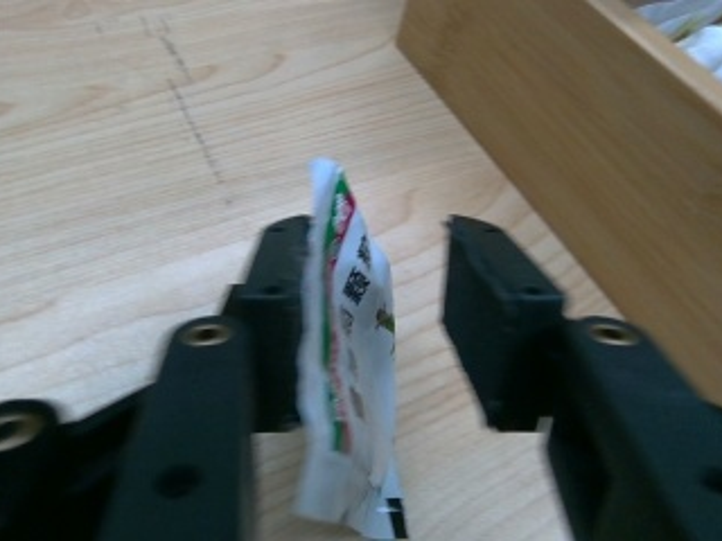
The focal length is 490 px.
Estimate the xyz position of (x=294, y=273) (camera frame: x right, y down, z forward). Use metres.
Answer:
(-0.012, 0.001, 0.085)

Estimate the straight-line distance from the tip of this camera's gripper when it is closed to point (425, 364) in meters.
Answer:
0.058

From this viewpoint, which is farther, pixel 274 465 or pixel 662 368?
pixel 274 465

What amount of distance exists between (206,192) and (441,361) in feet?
0.342

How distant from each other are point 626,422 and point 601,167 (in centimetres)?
13.7

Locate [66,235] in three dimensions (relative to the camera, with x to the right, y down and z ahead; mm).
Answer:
(-99, -12, 161)

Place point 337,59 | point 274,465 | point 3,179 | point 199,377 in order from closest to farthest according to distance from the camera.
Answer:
point 199,377, point 274,465, point 3,179, point 337,59

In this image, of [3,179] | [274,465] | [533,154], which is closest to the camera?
[274,465]

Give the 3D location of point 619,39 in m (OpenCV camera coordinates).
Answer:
(0.080, -0.072, 0.154)

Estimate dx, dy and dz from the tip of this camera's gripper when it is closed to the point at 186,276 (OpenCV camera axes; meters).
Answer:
(-0.065, 0.000, 0.049)

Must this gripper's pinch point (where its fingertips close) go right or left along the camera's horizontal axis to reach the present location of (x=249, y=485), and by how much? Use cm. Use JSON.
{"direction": "left", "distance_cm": 1.9}

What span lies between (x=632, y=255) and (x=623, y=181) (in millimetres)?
27

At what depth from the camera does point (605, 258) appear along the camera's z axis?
0.603 feet

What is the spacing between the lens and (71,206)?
0.548 ft

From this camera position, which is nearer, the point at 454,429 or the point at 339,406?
the point at 339,406

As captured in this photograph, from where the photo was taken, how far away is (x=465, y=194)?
0.672 ft

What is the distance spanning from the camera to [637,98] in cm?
15.5

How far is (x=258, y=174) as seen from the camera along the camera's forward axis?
19.0 centimetres

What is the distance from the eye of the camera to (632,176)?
0.164 metres

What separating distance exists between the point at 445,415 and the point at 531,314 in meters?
0.081

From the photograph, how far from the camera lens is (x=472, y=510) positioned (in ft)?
0.458

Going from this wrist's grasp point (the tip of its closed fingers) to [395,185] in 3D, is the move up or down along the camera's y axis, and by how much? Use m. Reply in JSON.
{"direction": "up", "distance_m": 0.036}

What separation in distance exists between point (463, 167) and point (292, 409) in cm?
15.6

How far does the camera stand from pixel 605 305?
187mm

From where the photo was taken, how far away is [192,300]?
157 mm

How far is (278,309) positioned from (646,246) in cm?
14.2

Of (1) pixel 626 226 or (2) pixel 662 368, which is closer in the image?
(2) pixel 662 368
